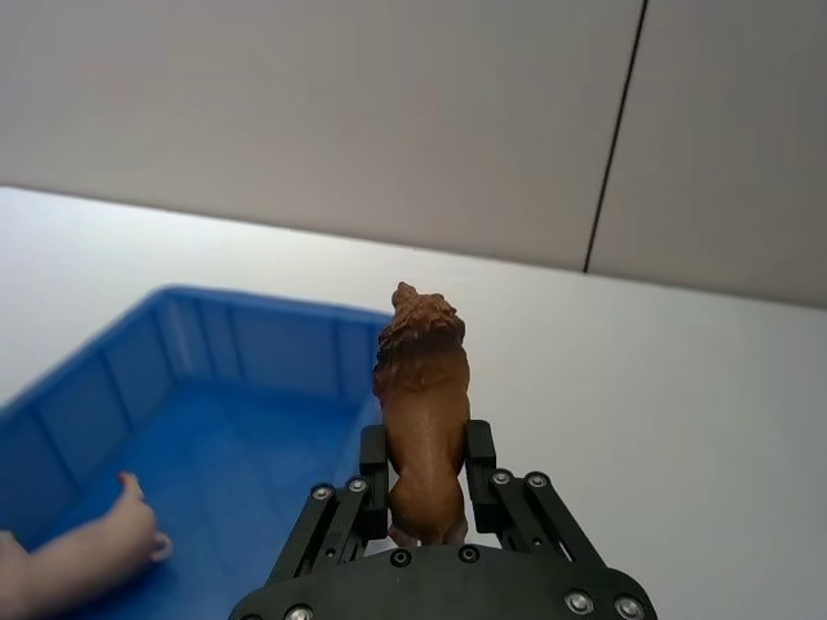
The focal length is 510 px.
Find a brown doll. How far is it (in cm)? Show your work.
Location: (420, 373)
Edge pixels: (383, 414), (468, 414)
Span in the image = 468 − 383 = 85 px
Physical span ≈ 2.8 cm
Depth = focal length × physical span ÷ span in the image = 510 × 2.8 ÷ 85 = 16.8 cm
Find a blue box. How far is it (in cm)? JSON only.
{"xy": [234, 399], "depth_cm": 34.9}
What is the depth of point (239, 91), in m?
0.530
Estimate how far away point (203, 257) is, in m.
0.528
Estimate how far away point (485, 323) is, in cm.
44.6
